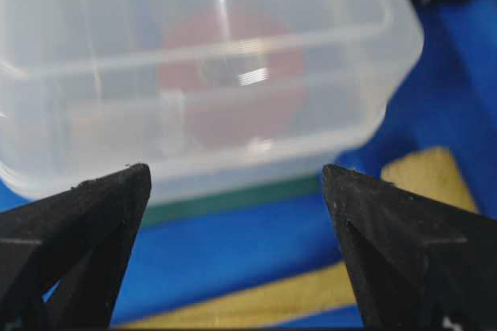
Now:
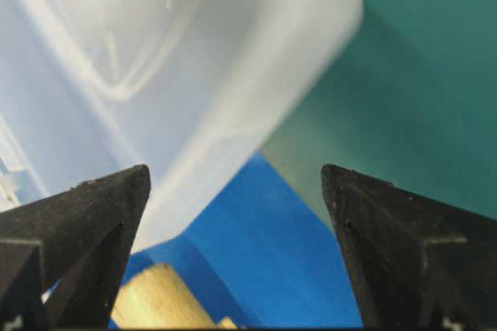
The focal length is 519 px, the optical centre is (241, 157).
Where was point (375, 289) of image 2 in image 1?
on the gripper
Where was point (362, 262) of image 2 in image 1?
on the gripper
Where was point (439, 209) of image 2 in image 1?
on the gripper
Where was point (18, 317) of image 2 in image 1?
on the gripper
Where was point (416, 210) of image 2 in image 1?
on the gripper
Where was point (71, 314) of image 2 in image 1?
on the gripper
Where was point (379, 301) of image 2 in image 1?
on the gripper
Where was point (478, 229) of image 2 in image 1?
on the gripper
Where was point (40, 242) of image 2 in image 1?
on the gripper
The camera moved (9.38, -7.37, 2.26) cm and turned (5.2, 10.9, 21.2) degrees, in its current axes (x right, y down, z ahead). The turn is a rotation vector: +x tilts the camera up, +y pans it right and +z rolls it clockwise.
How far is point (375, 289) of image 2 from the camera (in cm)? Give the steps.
In image 1: it moves with the camera, so can't triangulate
Depth ≈ 12.1 cm
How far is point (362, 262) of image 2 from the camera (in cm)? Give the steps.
In image 1: it moves with the camera, so can't triangulate
Depth ≈ 12.6 cm
